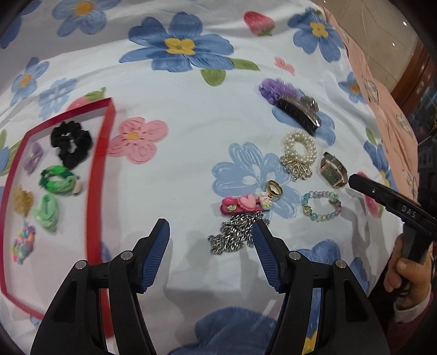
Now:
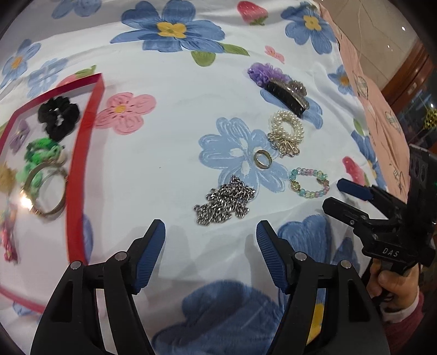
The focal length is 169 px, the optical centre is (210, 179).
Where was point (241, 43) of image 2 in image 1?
[250, 57]
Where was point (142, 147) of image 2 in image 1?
[156, 178]
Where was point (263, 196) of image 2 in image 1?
[275, 224]
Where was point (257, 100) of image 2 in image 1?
[269, 121]
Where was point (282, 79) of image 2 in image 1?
[293, 95]
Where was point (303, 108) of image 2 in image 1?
[315, 126]
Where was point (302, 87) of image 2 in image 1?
[313, 103]
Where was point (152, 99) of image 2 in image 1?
[164, 125]
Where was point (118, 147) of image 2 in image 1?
[132, 178]
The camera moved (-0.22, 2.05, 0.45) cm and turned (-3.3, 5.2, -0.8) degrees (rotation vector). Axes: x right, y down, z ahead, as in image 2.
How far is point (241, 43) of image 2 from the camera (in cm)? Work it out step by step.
Same point in image 1: (250, 57)
Lens distortion: too large to triangulate
Depth ~ 34.1 cm
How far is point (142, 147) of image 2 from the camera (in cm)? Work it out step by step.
Same point in image 1: (156, 178)
Lens distortion: too large to triangulate
Depth ~ 16.0 cm
